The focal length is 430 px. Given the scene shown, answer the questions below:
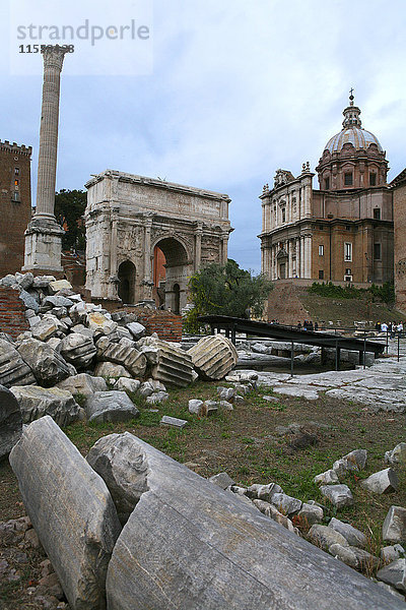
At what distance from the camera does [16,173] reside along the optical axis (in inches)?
1558

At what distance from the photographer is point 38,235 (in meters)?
15.1

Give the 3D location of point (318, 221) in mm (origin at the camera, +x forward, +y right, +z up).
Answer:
(44750, 11935, 8675)

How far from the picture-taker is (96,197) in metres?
27.2

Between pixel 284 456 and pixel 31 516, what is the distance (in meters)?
2.16

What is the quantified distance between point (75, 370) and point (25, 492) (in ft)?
12.3

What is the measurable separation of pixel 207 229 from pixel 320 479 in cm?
2685

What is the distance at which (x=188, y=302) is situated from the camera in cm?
2795

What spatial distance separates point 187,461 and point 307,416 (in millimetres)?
2231

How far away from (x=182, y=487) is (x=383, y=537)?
1.22 meters

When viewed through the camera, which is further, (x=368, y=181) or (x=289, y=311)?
(x=368, y=181)

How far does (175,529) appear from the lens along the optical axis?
1.81m

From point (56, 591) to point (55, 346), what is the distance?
461cm

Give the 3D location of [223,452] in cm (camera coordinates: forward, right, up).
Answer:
(389, 19, -133)

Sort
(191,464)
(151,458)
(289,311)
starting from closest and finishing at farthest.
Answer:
(151,458) → (191,464) → (289,311)

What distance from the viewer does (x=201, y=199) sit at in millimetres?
29359

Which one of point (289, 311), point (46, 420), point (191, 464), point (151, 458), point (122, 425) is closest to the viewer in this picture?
point (151, 458)

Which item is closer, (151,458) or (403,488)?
(151,458)

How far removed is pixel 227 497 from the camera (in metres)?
2.02

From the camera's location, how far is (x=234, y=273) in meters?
23.4

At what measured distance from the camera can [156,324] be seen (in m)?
10.7

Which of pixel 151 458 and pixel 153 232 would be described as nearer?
pixel 151 458

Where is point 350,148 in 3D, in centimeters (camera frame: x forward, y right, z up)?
(4925, 1684, 1776)
